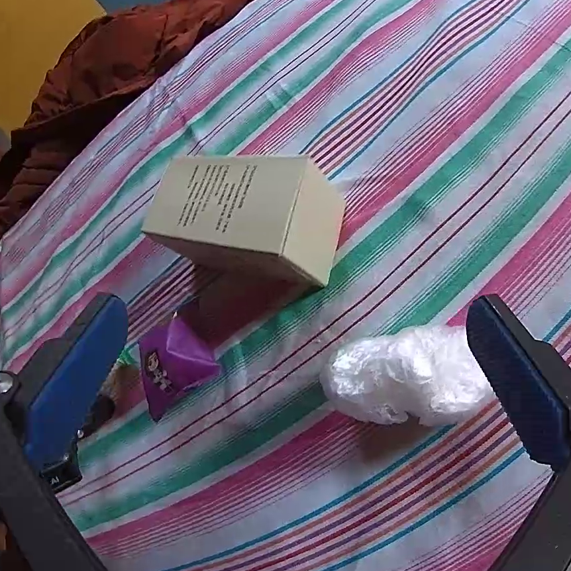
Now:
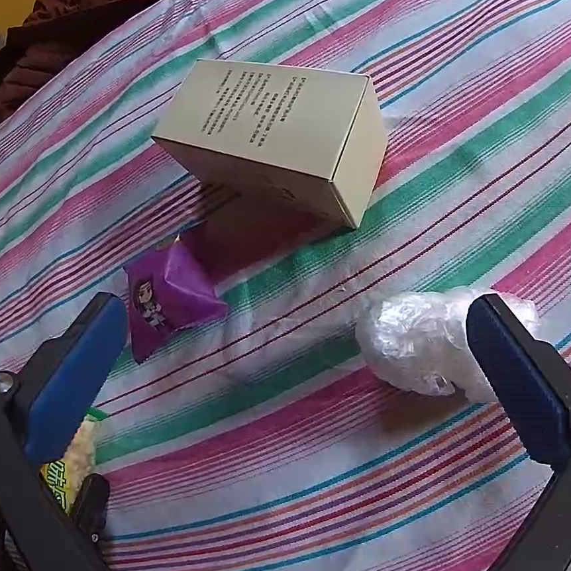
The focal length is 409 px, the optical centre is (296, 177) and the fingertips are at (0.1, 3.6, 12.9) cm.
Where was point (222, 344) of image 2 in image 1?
[224, 399]
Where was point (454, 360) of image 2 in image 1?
[398, 393]
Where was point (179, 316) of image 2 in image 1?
[181, 379]
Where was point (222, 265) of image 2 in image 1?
[217, 332]
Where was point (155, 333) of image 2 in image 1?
[165, 395]
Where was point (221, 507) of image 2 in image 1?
[238, 538]
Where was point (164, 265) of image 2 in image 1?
[166, 338]
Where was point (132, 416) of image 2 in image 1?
[157, 468]
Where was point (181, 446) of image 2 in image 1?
[200, 488]
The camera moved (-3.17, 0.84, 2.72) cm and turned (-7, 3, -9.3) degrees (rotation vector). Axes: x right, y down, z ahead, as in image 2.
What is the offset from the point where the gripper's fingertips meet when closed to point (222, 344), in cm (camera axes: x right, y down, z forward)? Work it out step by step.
Match in image 1: (224, 399)
Lens distortion: too large to triangulate
Estimated depth ≈ 18.2 cm
Right of the camera ≈ -3.5 cm
Down from the camera ≈ 8.0 cm
From the fingertips = (right, down, depth) - fingertips = (-3.5, 8.0, 18.2) - (0.1, 3.6, 12.9) = (-3.6, 4.4, 5.3) cm
Between the fingers? no
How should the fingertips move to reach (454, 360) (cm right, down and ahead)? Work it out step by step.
Match in image 1: (398, 393)
Lens distortion: too large to triangulate
Estimated depth ≈ 11.4 cm
Right of the camera ≈ 5.0 cm
Down from the camera ≈ 5.9 cm
From the fingertips = (right, down, depth) - fingertips = (5.0, 5.9, 11.4) - (0.1, 3.6, 12.9) = (4.9, 2.3, -1.5) cm
Between the fingers? maybe
